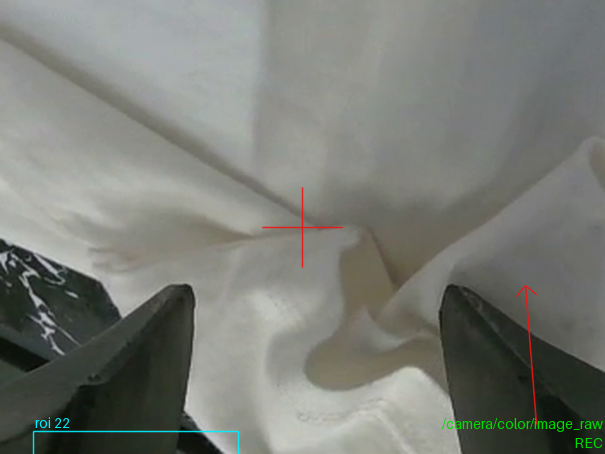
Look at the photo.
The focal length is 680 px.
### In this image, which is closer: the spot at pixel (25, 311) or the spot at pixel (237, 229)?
the spot at pixel (237, 229)

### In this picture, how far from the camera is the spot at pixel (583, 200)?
4.9 inches

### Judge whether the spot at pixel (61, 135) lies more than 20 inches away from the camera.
no

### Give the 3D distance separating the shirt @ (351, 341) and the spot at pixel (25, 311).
8.6 inches

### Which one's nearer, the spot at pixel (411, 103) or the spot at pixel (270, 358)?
the spot at pixel (411, 103)

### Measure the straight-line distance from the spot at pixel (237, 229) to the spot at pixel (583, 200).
3.6 inches

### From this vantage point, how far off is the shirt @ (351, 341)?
6.2 inches

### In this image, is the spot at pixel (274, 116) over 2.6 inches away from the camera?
yes

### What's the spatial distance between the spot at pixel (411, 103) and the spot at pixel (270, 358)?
2.8 inches

